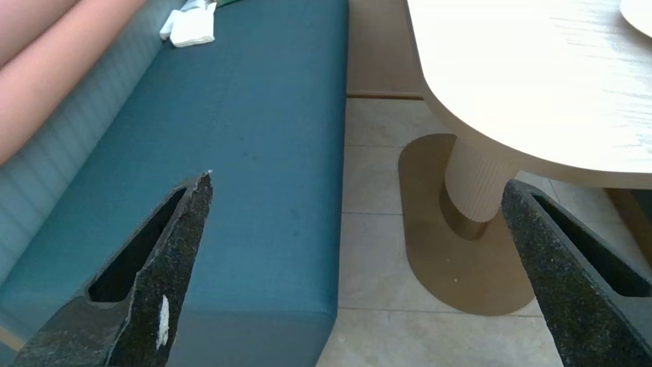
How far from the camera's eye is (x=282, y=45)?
106.3 centimetres

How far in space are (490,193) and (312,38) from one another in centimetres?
62.0

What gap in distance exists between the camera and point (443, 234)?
107.7cm

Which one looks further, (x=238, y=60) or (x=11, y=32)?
(x=238, y=60)

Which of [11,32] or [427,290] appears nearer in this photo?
[11,32]

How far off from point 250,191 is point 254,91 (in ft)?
1.050

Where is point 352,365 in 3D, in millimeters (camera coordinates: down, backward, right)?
(408, -853, 60)

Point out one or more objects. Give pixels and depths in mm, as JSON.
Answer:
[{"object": "bench", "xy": [256, 159], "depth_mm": 754}]

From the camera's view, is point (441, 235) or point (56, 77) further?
point (441, 235)

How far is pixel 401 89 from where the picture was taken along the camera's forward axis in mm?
1525

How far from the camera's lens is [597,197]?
3.984 ft

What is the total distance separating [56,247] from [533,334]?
1002 millimetres

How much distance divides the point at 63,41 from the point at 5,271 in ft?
1.342

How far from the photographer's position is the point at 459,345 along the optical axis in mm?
880

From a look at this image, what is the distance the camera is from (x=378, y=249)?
1060 mm

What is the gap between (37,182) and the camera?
69.8 cm

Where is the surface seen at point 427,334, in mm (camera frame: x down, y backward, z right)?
(355, -897, 238)

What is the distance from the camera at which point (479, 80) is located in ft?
1.415
